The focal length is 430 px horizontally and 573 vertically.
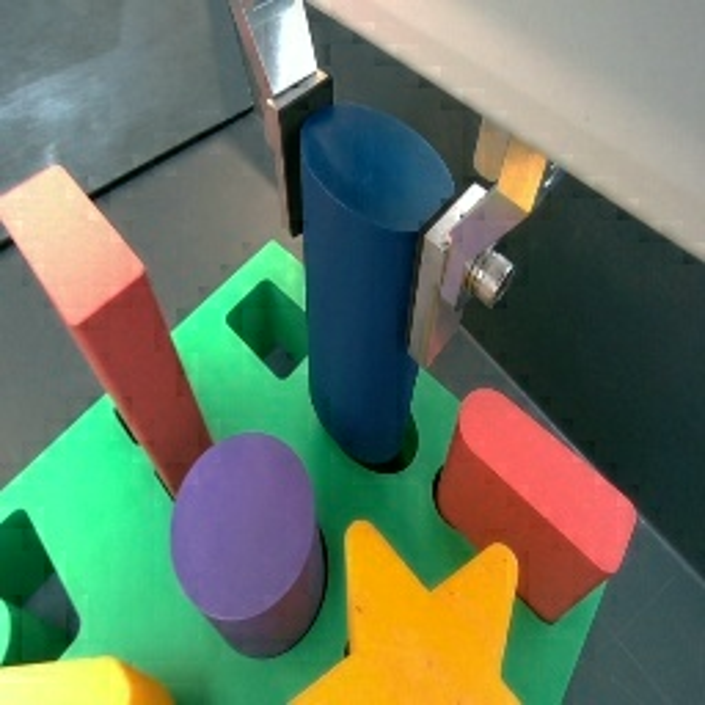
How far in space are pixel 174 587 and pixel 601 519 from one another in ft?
0.551

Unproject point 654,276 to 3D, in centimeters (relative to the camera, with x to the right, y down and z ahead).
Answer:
(15.2, -2.8, 21.0)

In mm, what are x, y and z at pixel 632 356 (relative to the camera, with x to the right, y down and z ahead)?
(153, 2, 226)

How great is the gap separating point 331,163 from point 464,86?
61 mm

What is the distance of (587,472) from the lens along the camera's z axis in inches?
5.88

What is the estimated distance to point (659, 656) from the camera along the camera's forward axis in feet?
0.692

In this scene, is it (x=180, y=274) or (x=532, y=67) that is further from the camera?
(x=180, y=274)

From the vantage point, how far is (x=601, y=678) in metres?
0.207

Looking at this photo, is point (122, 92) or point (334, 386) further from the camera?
point (122, 92)

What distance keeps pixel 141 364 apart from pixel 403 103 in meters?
0.232

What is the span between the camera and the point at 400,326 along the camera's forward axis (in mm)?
144

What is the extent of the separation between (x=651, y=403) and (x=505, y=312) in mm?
89

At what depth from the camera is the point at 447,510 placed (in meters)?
0.191

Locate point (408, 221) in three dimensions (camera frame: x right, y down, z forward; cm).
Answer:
(1.8, -2.7, 11.9)

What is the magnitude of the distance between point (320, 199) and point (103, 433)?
0.163m

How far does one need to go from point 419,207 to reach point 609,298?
0.529 ft

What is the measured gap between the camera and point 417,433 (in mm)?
216

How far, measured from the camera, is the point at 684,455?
0.219 metres

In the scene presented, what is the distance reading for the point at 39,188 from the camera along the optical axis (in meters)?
0.149

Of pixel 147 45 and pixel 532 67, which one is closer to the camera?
pixel 532 67

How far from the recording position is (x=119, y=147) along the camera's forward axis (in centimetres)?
39.1

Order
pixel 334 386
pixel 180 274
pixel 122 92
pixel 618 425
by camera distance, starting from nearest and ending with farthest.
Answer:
pixel 334 386
pixel 618 425
pixel 180 274
pixel 122 92

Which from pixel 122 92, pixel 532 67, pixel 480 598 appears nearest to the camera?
pixel 532 67
